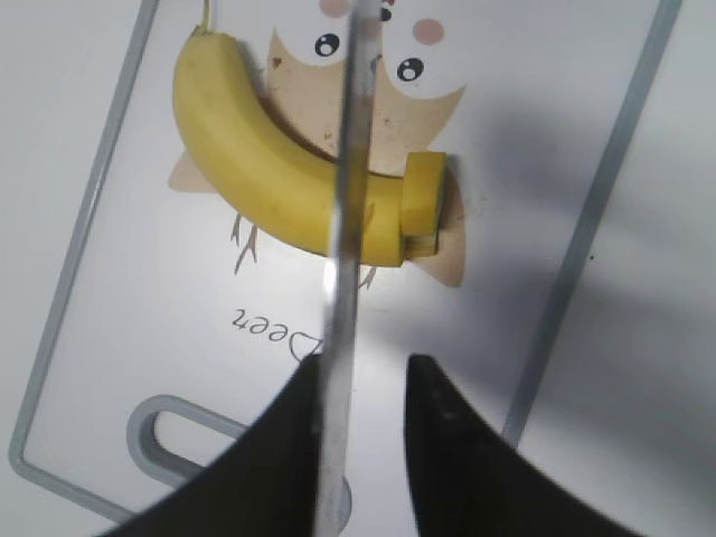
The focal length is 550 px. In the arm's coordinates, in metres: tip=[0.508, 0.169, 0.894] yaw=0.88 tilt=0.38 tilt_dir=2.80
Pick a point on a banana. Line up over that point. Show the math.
Banana: at (274, 181)
Where the gripper would land: (404, 328)
Error right in the picture ≈ -0.048 m
Error up in the picture ≈ 0.060 m
Picture right, in the arm's axes = (cos(yaw), sin(yaw)) = (cos(0.88), sin(0.88)) = (0.637, 0.771)
Picture up, in the arm's axes = (-sin(yaw), cos(yaw)) = (-0.771, 0.637)
Move = error right × picture right + error up × picture up = -0.048 × (0.637, 0.771) + 0.060 × (-0.771, 0.637) = (-0.077, 0.001) m
New position = tip + move = (0.508, 0.169) + (-0.077, 0.001) = (0.431, 0.170) m
Length of the move = √((-0.077)² + 0.001²) = 0.077 m
Lined up already (within 0.02 m)? 0.077 ≥ 0.02, so no
